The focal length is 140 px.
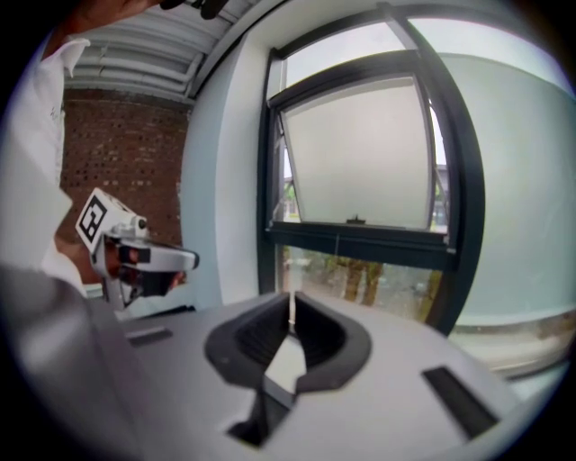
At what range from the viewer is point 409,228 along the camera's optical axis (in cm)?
57.9

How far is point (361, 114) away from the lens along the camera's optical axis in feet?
1.75

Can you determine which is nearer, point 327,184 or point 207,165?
point 207,165

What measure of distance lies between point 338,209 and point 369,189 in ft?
0.73

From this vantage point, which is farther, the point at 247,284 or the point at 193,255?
the point at 247,284

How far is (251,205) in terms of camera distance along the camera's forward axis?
742 millimetres

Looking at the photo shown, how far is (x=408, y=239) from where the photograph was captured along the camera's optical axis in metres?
0.37

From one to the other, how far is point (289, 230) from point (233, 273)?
14.79 inches

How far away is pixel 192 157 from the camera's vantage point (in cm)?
89.6

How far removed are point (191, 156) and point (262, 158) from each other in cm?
73.6

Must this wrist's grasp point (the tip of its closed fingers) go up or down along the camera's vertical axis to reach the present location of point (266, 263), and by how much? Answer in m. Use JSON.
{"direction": "down", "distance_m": 0.181}

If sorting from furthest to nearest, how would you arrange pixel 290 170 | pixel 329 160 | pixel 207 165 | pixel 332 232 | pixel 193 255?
pixel 290 170
pixel 329 160
pixel 207 165
pixel 332 232
pixel 193 255

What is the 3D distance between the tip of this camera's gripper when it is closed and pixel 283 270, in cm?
87.4

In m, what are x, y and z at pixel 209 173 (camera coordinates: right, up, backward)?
(-0.420, 0.271, -0.609)

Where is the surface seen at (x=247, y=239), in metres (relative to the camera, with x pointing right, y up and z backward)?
(-0.243, -0.078, -0.741)

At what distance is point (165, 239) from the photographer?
1.16 metres

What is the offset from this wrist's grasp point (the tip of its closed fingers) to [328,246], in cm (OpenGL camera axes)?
(16.3, -3.2, -45.2)

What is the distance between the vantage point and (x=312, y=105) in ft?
2.11

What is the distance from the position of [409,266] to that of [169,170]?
6.710 ft

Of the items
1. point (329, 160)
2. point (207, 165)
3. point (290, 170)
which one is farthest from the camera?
point (290, 170)

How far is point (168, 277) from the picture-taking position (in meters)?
0.16

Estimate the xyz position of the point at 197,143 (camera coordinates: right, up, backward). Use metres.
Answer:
(-0.697, 0.616, -0.802)

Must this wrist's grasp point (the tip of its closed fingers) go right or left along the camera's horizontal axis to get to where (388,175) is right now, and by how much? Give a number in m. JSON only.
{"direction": "right", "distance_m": 0.504}

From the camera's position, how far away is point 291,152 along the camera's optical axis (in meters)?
0.84

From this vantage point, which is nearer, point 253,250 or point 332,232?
point 332,232

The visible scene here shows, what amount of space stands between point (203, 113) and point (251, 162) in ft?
2.26

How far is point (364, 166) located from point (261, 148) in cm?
58.5
